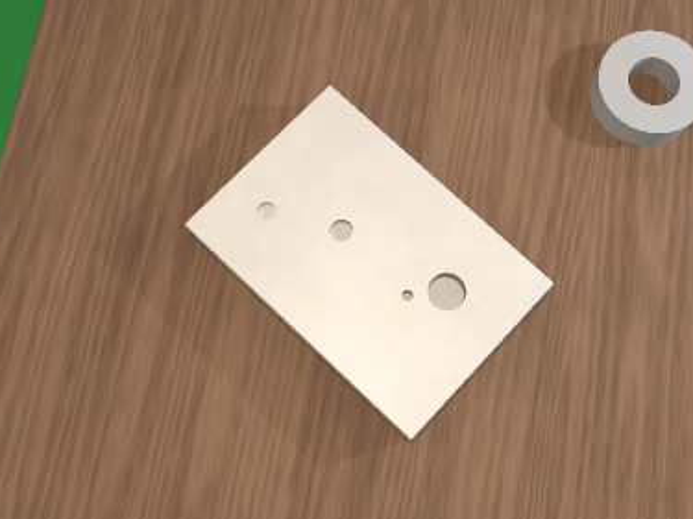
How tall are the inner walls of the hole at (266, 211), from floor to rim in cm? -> 0.4
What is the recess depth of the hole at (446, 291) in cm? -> 1.1
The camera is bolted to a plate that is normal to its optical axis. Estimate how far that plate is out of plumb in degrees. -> 76
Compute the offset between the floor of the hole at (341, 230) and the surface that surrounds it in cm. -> 0.5
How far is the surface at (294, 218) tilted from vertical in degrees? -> 90
